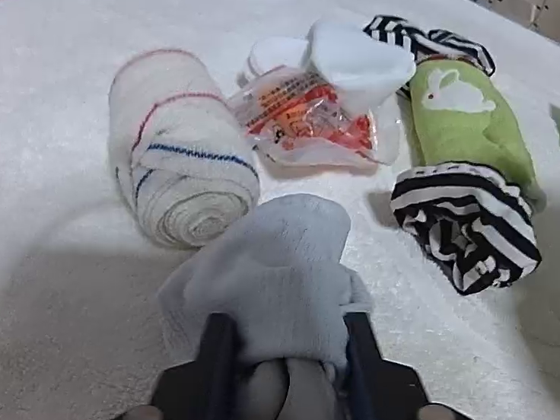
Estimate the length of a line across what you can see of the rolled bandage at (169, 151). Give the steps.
True size ≈ 4.6 cm
Endpoints: (115, 183), (233, 115)
Size in the image = √((233 - 115)² + (183 - 115)²) = 136 px
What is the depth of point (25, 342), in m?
0.12
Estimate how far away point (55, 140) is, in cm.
18.6
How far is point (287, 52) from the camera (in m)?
0.22
